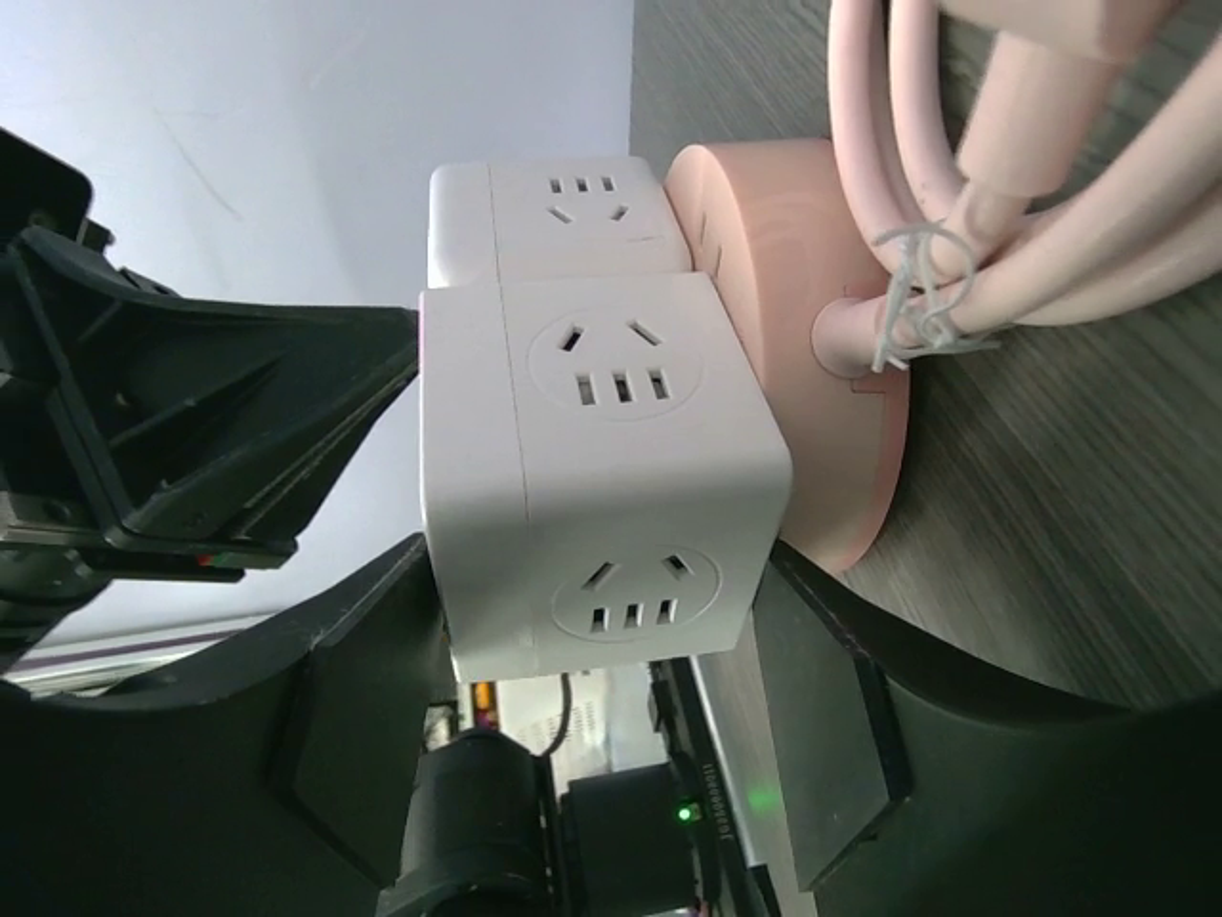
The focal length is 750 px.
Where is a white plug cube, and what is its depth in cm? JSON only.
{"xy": [604, 457], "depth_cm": 11.5}
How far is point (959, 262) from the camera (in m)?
0.095
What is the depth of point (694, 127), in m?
0.252
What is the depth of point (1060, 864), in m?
0.052
